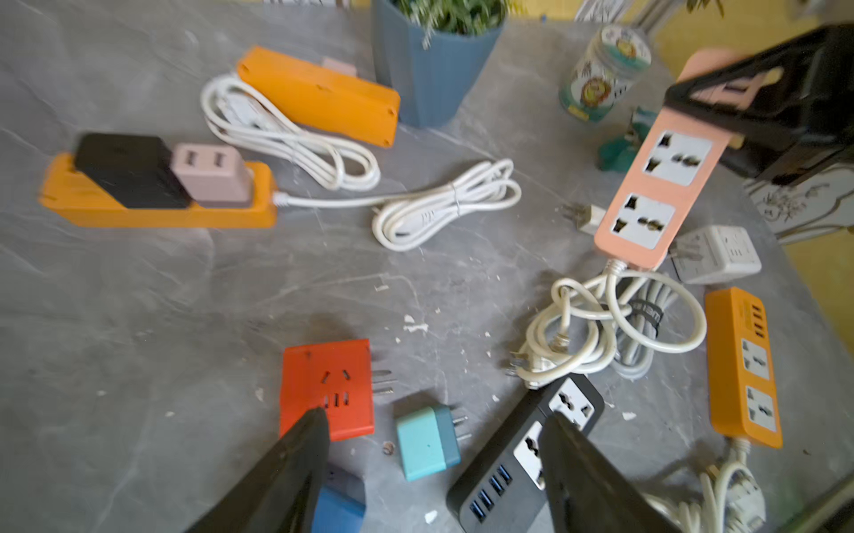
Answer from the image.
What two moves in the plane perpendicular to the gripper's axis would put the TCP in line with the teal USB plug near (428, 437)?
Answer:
left: 0.1 cm / down: 13.5 cm
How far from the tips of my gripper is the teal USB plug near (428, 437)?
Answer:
about 16.1 cm
